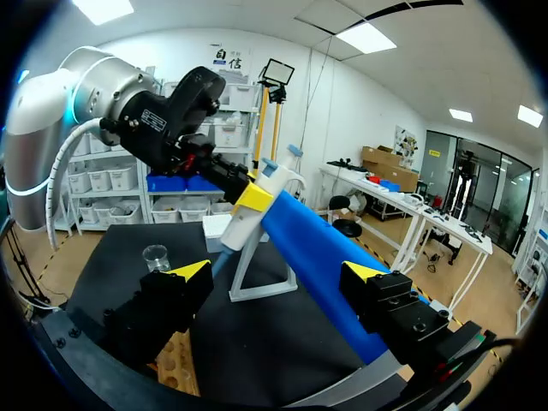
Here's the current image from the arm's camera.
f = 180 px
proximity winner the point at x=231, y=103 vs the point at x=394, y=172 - the point at x=231, y=103
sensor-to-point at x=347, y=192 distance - 3.1 m
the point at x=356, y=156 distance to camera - 3.0 m
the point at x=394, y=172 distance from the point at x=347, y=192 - 0.9 m
